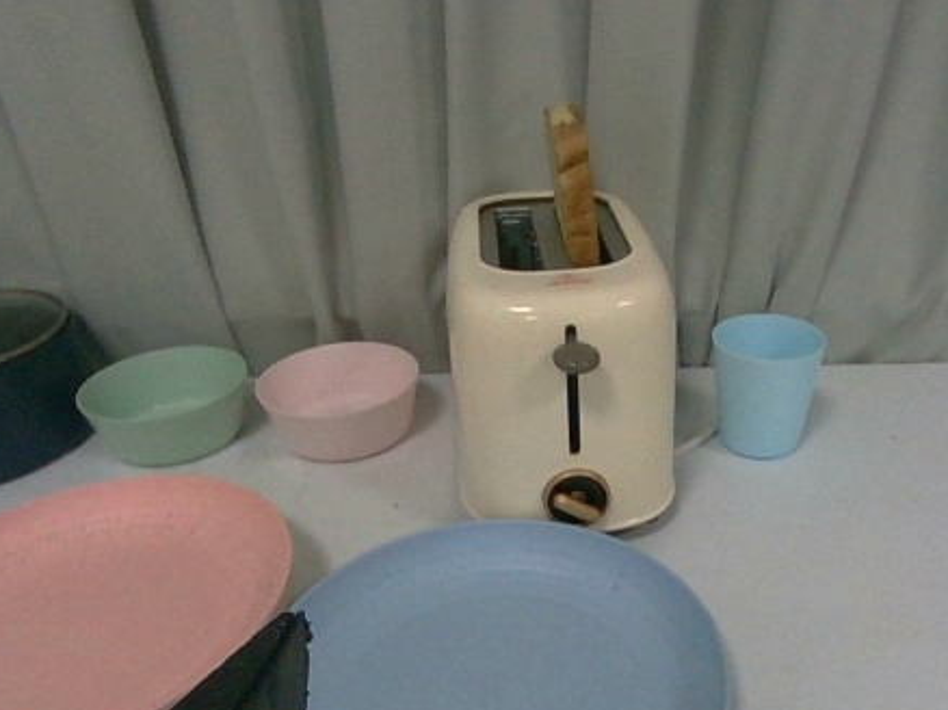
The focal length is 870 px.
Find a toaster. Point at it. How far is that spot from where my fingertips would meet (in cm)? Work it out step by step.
Where the fingertips would meet: pixel (622, 617), depth ~ 10.0 cm
Toaster: pixel (561, 349), depth ~ 44.7 cm
Ahead = object depth - fingertip depth = 44.7 - 10.0 = 34.7 cm
Right of the fingertips ~ -0.4 cm
Down from the fingertips ~ -6.1 cm
Straight-line distance = sqrt(ahead**2 + right**2 + down**2) = sqrt(34.7**2 + (-0.4)**2 + (-6.1)**2) = 35.2 cm
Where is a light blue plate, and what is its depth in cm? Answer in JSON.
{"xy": [518, 678], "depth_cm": 42.9}
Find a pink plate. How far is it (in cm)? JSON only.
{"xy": [37, 639], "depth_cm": 46.1}
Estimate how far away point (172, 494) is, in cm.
55.0
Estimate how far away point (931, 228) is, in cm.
65.5
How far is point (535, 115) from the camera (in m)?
0.602
